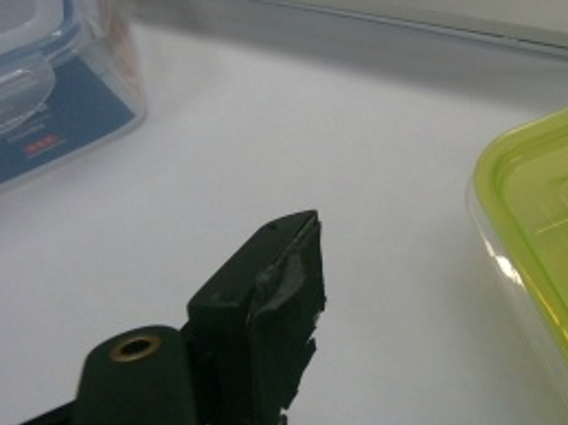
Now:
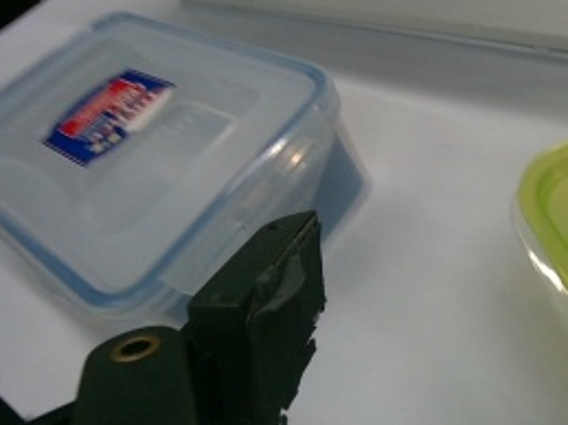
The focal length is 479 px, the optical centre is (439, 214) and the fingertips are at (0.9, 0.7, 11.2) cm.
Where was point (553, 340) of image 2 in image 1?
[506, 329]
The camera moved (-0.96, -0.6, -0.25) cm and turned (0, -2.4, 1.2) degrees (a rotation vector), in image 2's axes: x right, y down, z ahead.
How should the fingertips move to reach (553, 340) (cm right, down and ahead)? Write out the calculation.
In image 1: (506, 329)
Lens distortion: small
Without the rotation = (506, 329) rotated by (0, 2.4, -1.2) degrees = (529, 328)
Disparity in x = 529 − 553 = -24 px
Pixels from centre = 529 − 439 = 90 px
Depth = (focal length × move right − pixels from centre × move ahead) / disparity = (479 × (-0.96) − 90 × (-0.25)) / (-24) = (-459.84 − (-22.5)) / (-24) = -437.34 / (-24) = 18.2 cm
Right of the camera = (x − centre x) × depth / focal length = (553 − 439) × 18.2 / 479 = 4.3 cm
Down from the camera = (y − centre y) × depth / focal length = (340 − 214) × 18.2 / 479 = 4.8 cm
Offset = (right, down, depth) − fingertips = (4.3, 4.8, 18.2) − (0.9, 0.7, 11.2) = (3.4, 4.1, 7.0) cm
Would closing now pinch that exact spot? no
